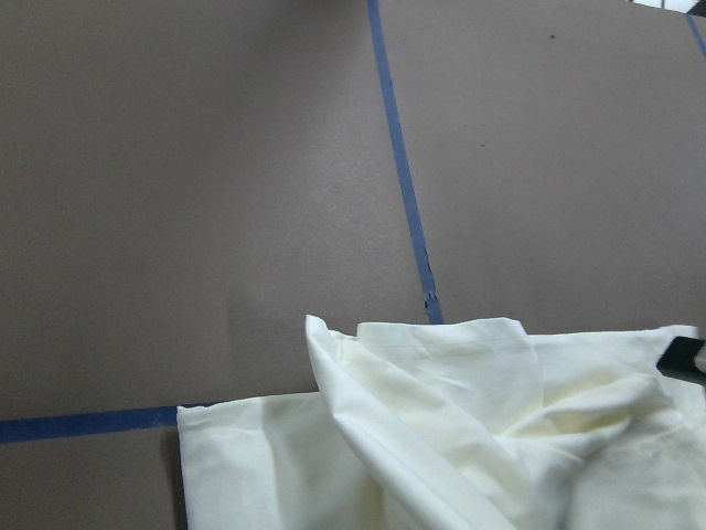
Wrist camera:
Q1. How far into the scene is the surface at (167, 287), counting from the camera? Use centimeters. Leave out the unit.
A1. 28.8

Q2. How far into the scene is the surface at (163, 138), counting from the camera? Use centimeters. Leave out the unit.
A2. 33.4

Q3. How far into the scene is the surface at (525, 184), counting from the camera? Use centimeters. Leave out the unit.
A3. 43.5

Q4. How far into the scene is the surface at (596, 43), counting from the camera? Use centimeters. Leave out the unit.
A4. 54.4

